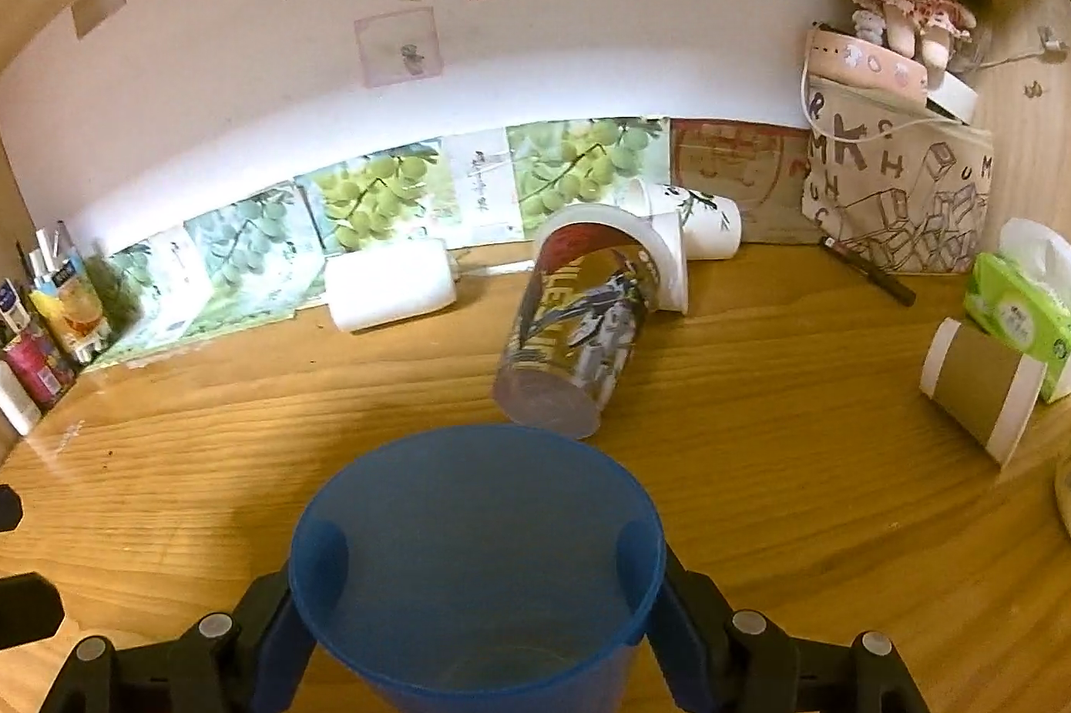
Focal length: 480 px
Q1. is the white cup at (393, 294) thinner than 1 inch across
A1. Nope

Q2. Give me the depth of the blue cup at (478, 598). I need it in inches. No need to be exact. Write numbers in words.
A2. Five inches

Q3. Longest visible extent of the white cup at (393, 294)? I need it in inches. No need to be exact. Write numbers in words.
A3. Four inches

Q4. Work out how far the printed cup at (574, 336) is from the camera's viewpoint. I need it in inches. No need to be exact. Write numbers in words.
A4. Eight inches

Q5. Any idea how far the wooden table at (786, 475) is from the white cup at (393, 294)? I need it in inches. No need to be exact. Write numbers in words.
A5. Eleven inches

